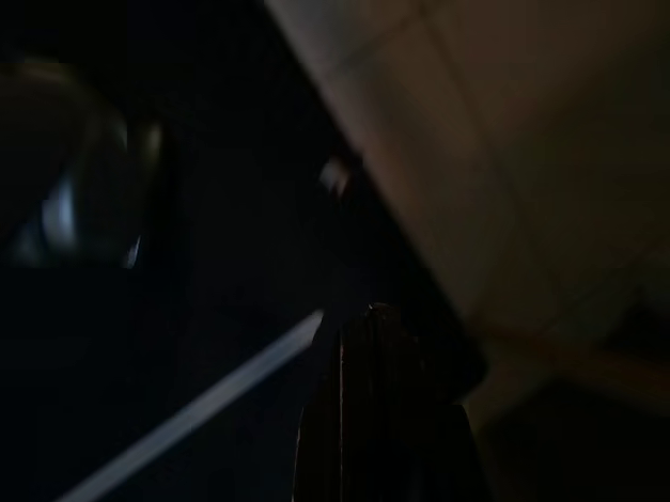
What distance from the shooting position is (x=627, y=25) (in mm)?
807

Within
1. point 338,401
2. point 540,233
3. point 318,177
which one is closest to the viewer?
point 338,401

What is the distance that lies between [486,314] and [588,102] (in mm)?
438

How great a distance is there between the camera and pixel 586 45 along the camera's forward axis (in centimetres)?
79.0

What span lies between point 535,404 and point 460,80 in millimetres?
618

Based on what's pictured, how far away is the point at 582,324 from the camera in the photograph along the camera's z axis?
82.6 centimetres

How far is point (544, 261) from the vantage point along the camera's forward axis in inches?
30.94

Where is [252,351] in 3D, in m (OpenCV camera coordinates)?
(-0.114, 0.139, 0.598)

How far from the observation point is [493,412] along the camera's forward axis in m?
0.82

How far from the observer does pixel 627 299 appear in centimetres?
84.9

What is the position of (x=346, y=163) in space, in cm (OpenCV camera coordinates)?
(1.6, -11.6, 57.4)

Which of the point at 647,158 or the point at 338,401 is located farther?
the point at 647,158

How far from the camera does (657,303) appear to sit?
34.02 inches

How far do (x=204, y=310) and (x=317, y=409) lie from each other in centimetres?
51.3

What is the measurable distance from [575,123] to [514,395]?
52.1 cm

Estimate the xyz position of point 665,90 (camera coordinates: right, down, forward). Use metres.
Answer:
(0.635, -0.309, 0.829)

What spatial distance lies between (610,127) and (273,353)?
73.8 cm

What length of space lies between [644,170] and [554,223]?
0.738 feet

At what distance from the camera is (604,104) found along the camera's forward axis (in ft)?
2.63

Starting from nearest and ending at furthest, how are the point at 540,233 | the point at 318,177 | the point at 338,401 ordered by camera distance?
the point at 338,401 < the point at 318,177 < the point at 540,233

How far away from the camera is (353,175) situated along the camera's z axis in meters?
0.58

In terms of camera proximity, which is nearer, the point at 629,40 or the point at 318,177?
the point at 318,177

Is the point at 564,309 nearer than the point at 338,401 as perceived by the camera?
No
